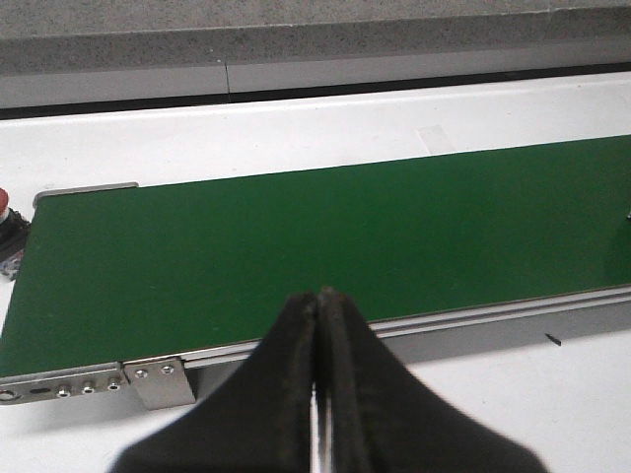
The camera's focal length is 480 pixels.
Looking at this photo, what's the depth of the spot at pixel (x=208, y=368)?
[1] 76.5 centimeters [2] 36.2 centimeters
2
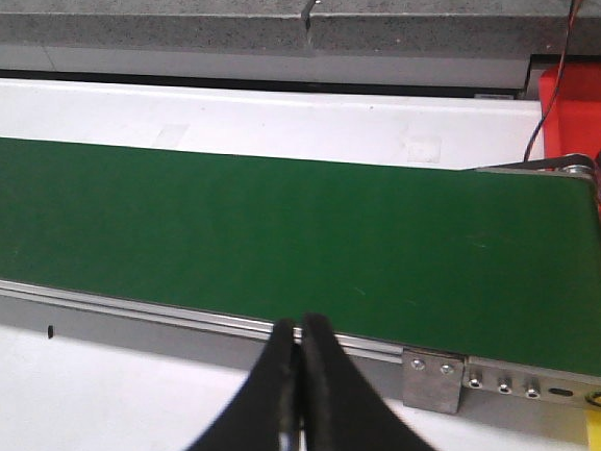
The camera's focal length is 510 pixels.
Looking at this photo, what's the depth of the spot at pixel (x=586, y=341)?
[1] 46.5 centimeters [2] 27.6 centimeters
2
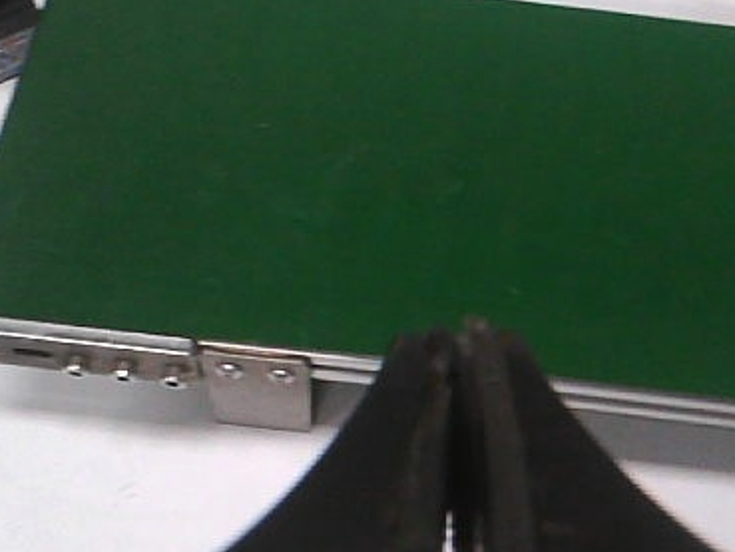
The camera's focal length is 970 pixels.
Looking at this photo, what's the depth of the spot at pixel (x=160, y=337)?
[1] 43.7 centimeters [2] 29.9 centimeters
2
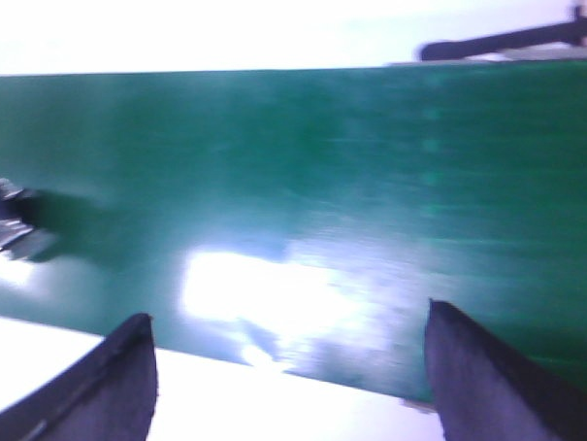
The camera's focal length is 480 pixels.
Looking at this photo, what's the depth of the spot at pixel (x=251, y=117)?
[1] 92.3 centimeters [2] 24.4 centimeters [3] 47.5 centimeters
2
